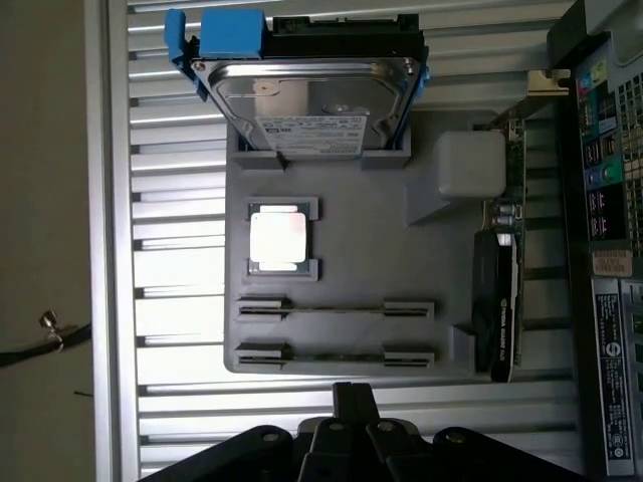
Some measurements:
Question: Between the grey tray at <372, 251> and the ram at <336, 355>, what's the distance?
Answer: approx. 8.5 centimetres

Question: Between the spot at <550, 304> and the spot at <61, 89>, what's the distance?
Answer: approx. 155.7 centimetres

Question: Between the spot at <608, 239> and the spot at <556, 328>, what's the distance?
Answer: approx. 8.0 centimetres

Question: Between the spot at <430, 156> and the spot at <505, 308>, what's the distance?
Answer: approx. 13.5 centimetres

